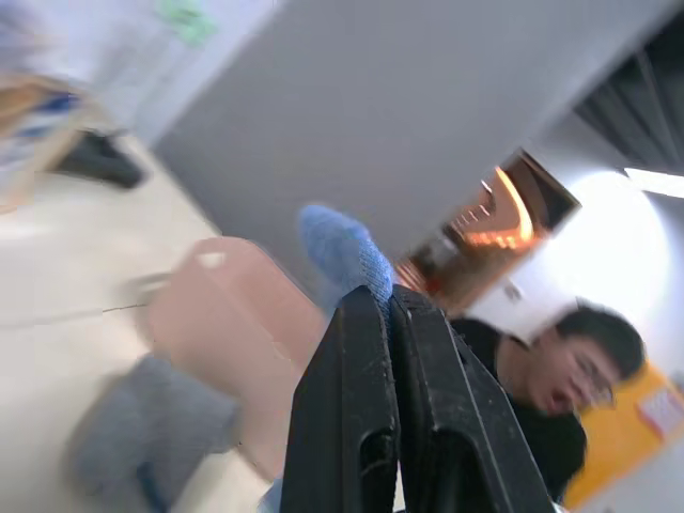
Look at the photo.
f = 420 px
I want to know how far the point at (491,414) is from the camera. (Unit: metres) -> 0.062
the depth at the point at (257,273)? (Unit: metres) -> 0.519
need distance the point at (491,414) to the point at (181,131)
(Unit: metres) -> 0.932
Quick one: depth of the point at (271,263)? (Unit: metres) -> 0.519
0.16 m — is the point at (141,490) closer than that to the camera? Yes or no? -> No
